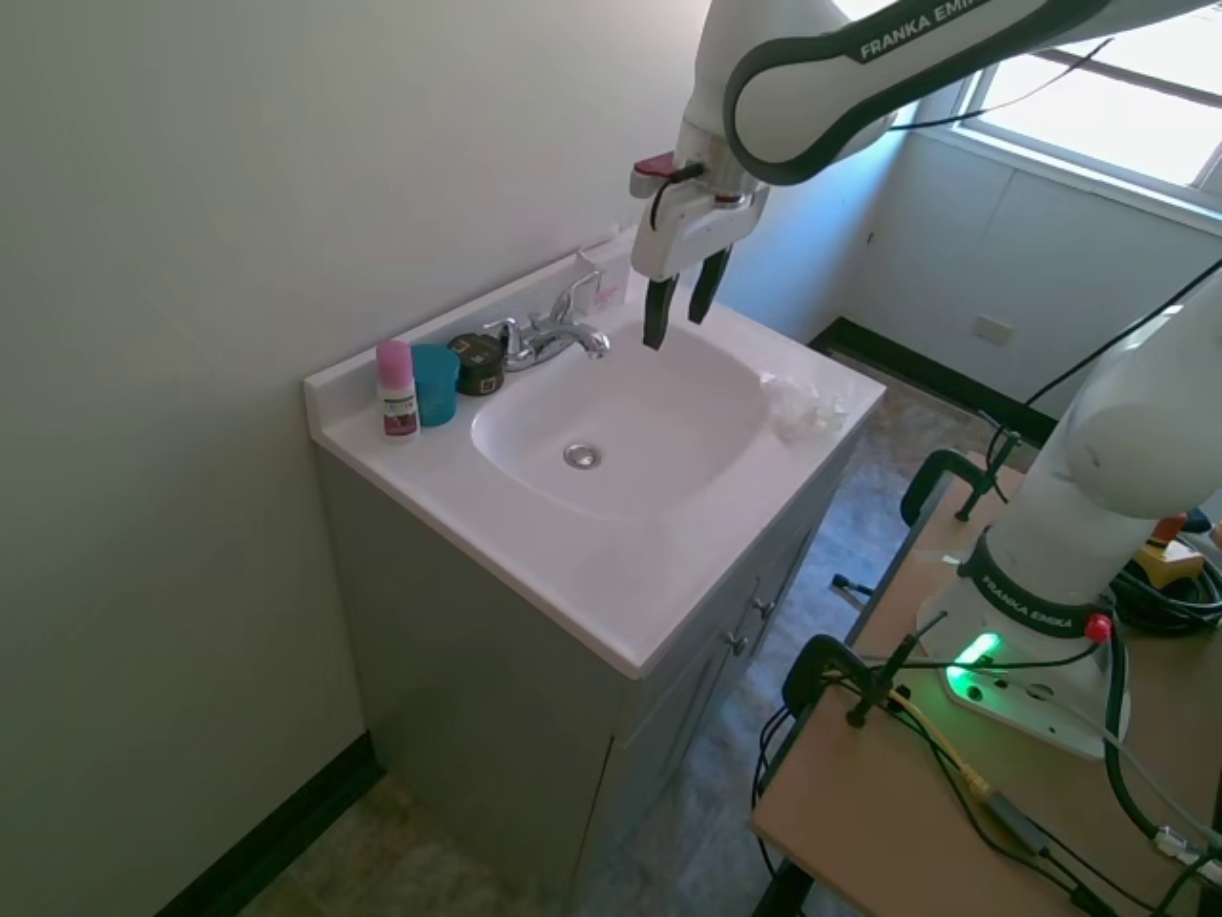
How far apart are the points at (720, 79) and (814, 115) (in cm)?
13.9
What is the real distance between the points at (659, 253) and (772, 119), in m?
0.166
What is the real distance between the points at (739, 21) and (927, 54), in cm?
17.7
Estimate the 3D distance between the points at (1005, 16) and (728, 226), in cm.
32.1
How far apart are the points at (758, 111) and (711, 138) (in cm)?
12.3
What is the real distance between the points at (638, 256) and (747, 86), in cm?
18.4
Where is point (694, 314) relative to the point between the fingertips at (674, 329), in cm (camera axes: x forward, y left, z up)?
2.4, -2.4, 2.1
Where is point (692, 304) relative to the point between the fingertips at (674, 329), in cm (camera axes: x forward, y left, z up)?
2.0, -2.1, 3.1
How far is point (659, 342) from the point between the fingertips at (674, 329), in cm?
5.0
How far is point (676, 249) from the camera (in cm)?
68.7
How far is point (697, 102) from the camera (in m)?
0.657
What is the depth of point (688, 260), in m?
0.719
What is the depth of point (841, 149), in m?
0.538
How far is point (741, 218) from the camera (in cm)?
77.1
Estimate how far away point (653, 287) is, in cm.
74.3
